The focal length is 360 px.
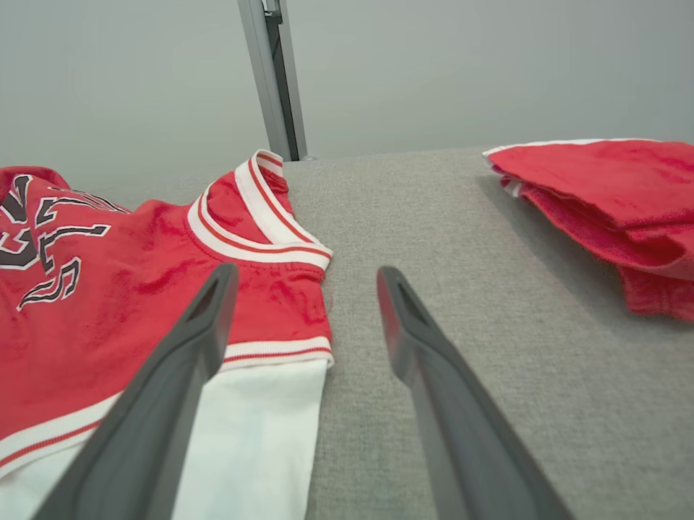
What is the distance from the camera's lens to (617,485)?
128 millimetres

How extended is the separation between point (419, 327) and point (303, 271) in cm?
12.3

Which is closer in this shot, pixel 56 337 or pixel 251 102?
pixel 56 337

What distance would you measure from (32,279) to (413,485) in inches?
10.00

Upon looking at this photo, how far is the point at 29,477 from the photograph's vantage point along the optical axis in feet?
0.431

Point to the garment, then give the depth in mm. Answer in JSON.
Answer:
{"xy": [68, 310], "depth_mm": 183}

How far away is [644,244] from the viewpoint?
0.166 meters

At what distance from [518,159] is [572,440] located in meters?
0.188

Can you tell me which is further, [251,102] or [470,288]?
[251,102]

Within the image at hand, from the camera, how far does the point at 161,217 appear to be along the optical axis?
0.256 meters

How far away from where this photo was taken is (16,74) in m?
0.565

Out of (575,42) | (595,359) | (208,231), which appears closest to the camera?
(595,359)

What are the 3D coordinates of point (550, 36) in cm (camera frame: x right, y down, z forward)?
(31.4, -34.7, 56.5)

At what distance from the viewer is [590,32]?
56.1cm

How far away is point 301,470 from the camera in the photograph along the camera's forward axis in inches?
5.27

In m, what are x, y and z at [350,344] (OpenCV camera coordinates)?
(0.002, 0.041, 0.176)

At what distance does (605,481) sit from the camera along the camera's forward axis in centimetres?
13.0

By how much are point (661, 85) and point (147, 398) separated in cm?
83.6
